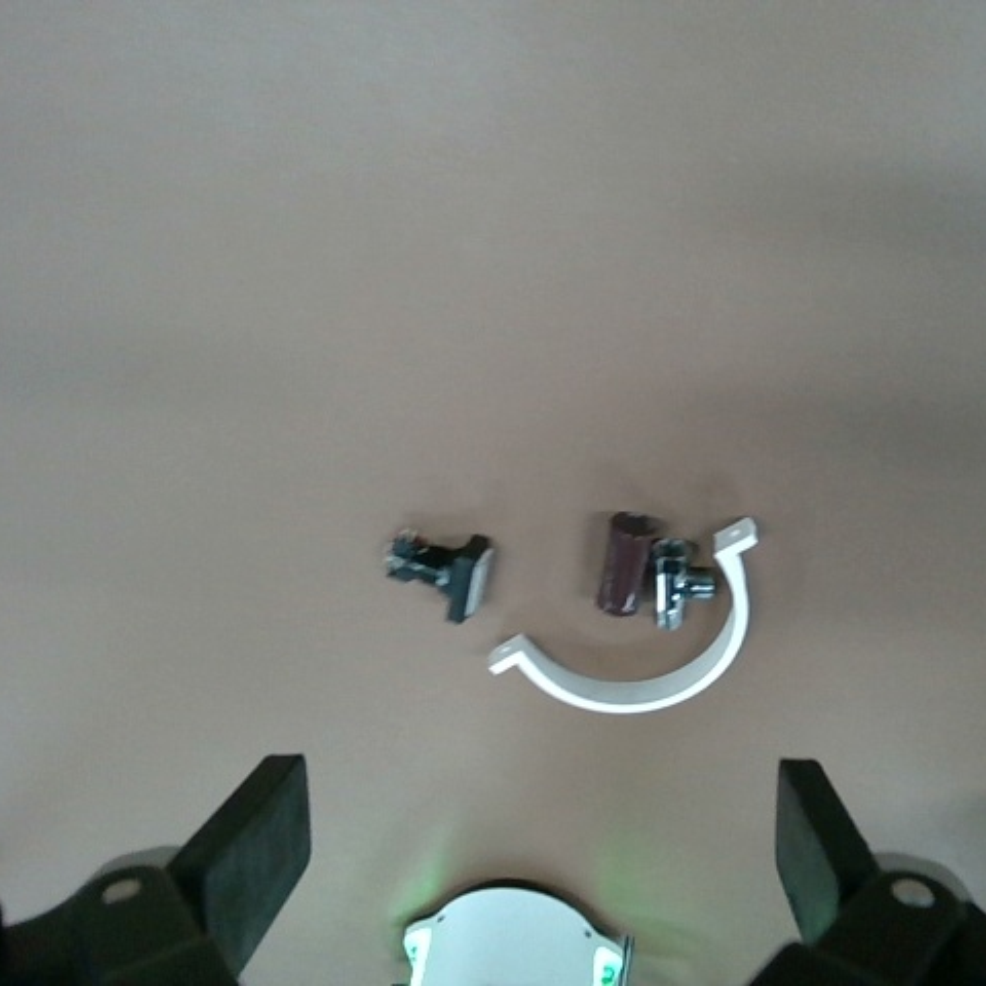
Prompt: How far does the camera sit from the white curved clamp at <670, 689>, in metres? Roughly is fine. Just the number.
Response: 0.55

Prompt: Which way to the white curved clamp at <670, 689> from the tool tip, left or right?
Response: right

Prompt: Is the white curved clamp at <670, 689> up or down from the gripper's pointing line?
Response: down

